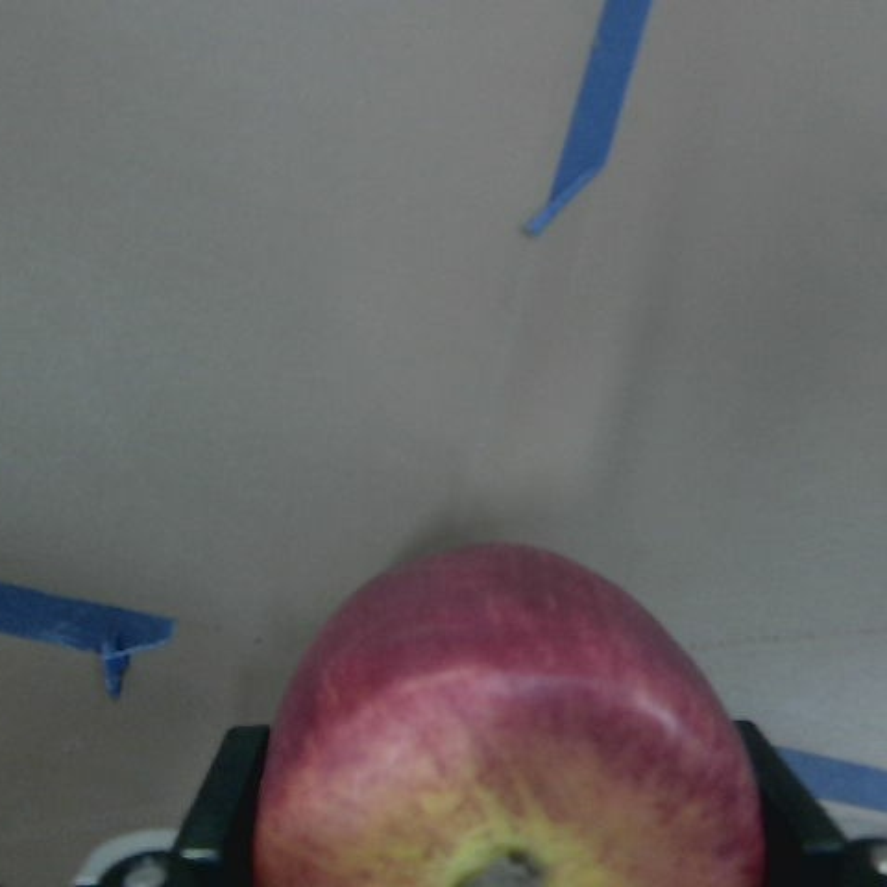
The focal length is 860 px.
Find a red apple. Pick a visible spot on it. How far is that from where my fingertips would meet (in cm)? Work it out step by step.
Where the fingertips would meet: pixel (487, 754), depth ≈ 16.0 cm
Red apple: pixel (496, 725), depth ≈ 11.6 cm
Forward = object depth − fingertip depth = 11.6 − 16.0 = -4.4 cm
Right of the fingertips ≈ -0.2 cm
Down from the fingertips ≈ -2.0 cm
Total distance = √(forward² + right² + down²) = √((-4.4)² + (-0.2)² + (-2.0)²) = 4.8 cm
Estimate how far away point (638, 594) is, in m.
0.187
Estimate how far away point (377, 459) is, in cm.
17.7
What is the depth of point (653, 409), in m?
0.185
